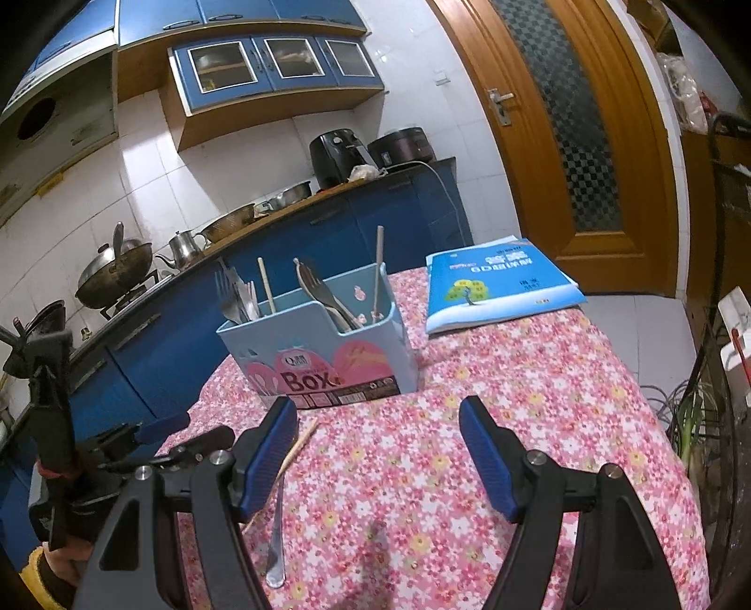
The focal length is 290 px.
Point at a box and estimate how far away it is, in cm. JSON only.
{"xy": [293, 352], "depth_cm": 25.5}
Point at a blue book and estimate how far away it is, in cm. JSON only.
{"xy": [499, 280], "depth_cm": 36.8}
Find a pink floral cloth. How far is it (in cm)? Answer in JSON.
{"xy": [389, 522], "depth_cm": 15.4}
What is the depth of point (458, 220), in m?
1.372
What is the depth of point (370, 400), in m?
0.274
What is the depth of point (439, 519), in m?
0.145
